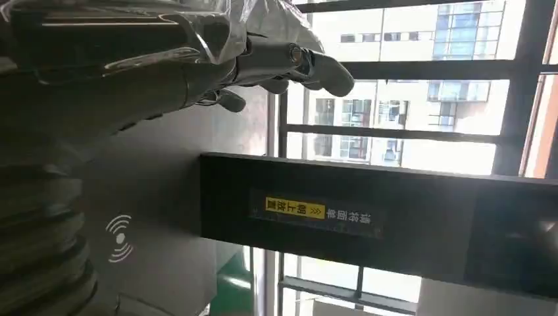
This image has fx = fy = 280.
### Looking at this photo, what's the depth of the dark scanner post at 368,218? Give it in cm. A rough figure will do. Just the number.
39

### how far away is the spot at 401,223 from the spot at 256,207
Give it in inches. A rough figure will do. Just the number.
9

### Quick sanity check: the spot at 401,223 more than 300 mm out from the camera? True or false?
True.

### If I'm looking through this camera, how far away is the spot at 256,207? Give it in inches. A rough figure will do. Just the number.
18

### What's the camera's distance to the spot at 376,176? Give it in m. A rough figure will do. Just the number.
0.38

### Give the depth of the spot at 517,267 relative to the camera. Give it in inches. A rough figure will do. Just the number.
14

